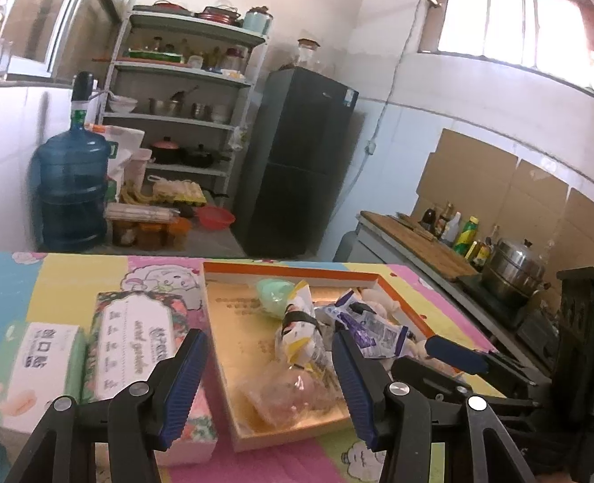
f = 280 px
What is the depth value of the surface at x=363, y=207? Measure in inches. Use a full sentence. In this image, the depth of the surface at x=363, y=207 is roughly 82.4 inches.
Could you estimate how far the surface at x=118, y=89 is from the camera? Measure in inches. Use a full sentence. Looking through the camera, the surface at x=118, y=89 is about 58.7 inches away.
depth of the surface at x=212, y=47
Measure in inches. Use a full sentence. In this image, the depth of the surface at x=212, y=47 is roughly 66.8 inches.
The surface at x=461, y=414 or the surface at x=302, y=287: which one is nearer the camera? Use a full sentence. Comparing the surface at x=461, y=414 and the surface at x=302, y=287, the smaller distance from the camera belongs to the surface at x=461, y=414.
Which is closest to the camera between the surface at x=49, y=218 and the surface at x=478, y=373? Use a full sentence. Between the surface at x=49, y=218 and the surface at x=478, y=373, the one more in the foreground is the surface at x=478, y=373.
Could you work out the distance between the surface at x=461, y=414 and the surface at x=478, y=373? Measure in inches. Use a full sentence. The surface at x=461, y=414 and the surface at x=478, y=373 are 6.3 inches apart.
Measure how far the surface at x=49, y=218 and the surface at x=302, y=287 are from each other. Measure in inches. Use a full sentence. From the surface at x=49, y=218 to the surface at x=302, y=287 it is 35.1 inches.
